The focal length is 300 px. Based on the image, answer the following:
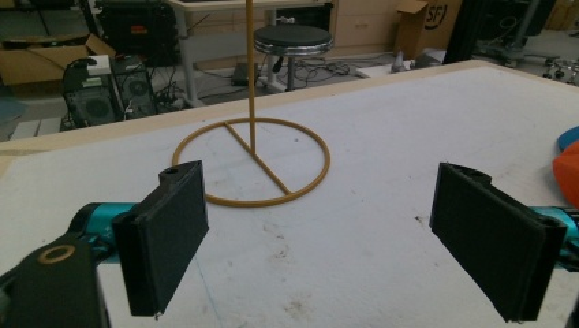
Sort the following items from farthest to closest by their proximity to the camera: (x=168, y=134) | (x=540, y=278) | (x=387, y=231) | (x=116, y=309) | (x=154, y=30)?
(x=154, y=30) → (x=168, y=134) → (x=387, y=231) → (x=116, y=309) → (x=540, y=278)

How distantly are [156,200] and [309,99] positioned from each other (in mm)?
396

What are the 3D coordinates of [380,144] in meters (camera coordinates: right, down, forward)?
(0.105, -0.023, 0.344)

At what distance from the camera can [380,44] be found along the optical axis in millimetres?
3088

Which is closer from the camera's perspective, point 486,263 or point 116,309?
point 486,263

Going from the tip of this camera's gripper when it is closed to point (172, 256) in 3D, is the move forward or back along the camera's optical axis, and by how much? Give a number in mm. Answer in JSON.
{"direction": "back", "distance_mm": 36}

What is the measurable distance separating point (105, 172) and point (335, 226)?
0.223 m

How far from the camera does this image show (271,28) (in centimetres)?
124.7

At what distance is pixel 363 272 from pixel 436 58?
7.527 feet

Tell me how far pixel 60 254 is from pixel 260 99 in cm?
40.3

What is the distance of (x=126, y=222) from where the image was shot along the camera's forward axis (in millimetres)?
66

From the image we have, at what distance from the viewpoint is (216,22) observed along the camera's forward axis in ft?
7.456

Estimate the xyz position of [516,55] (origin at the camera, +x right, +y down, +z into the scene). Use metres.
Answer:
(2.370, -1.136, 3.068)

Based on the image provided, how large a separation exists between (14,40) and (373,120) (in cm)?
271.1

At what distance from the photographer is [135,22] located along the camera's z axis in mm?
2364

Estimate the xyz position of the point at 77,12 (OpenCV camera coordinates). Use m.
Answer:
(-1.757, -1.249, 2.429)

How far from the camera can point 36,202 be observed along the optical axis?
0.249 metres

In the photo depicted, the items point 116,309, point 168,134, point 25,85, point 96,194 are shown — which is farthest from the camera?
point 25,85

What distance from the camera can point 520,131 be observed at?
380 mm

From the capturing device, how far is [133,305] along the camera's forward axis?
0.070m

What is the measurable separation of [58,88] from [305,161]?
8.075ft

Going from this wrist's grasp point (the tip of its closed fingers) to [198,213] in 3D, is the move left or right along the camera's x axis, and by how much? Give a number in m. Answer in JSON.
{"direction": "left", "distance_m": 0.039}

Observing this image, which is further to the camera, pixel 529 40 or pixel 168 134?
pixel 529 40

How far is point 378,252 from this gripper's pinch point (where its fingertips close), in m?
0.131

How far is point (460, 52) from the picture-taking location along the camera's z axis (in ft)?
4.540

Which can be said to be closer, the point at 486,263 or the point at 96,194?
the point at 486,263

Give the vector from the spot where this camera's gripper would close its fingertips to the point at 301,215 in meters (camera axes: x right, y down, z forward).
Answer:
(0.000, 0.035, 0.132)
